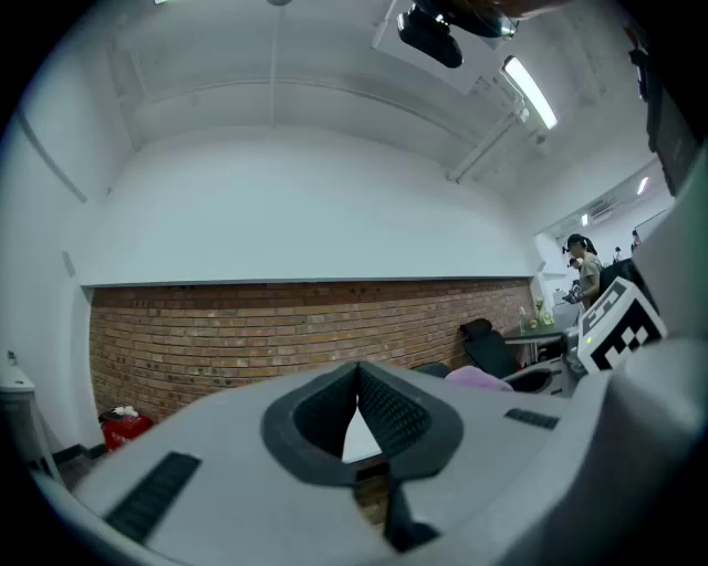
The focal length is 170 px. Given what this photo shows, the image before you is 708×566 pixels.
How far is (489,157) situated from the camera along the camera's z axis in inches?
66.59

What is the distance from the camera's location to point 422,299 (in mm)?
1280

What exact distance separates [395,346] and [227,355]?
1.074 meters

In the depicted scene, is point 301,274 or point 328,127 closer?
point 301,274

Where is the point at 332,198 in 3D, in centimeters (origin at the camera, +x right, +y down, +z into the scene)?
(-17.2, -61.4, 115.5)

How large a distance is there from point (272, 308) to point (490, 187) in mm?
3656

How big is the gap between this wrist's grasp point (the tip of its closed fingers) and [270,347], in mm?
983

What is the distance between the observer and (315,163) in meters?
1.230

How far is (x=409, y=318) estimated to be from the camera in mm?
1193

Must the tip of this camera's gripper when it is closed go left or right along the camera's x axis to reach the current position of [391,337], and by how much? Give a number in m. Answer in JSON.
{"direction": "right", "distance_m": 0.237}

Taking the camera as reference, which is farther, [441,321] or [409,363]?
[441,321]

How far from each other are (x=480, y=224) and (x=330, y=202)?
1.827 meters

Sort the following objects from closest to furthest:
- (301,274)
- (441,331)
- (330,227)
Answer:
(301,274) → (330,227) → (441,331)

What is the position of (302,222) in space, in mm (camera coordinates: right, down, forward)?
(-346, -380, 1025)

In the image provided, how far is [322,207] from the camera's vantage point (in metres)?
1.106

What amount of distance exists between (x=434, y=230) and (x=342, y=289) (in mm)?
981

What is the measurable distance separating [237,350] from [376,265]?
3.324 feet

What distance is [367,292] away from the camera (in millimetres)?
1164

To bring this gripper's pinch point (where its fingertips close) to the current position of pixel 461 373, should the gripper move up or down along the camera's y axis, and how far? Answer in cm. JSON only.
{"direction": "down", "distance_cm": 5.8}

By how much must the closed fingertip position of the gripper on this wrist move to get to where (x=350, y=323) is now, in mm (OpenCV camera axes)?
(-44, 224, 952)

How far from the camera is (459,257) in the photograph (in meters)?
1.384

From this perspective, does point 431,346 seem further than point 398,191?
No

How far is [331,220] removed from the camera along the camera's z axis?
1093 millimetres

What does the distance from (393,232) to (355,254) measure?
0.381 m

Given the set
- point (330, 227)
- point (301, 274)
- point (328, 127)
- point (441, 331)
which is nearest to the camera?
point (301, 274)

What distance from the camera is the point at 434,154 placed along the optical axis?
1.787 metres

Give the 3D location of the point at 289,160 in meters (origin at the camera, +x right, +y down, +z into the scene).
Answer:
(-0.555, -1.006, 1.161)
